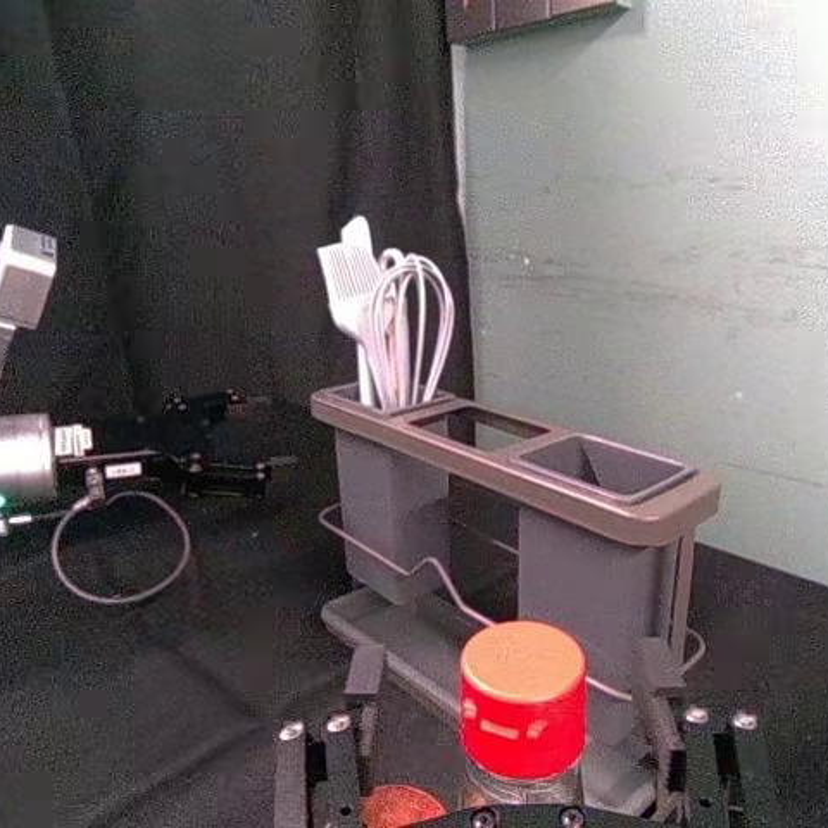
[request] the red cap at (525, 690) how wide
In centimetres, please.
[reply] 2.7 cm
[request] Please tell me the depth of the red cap at (525, 690) as seen from the camera. In centimetres, please.
[reply] 14.1 cm
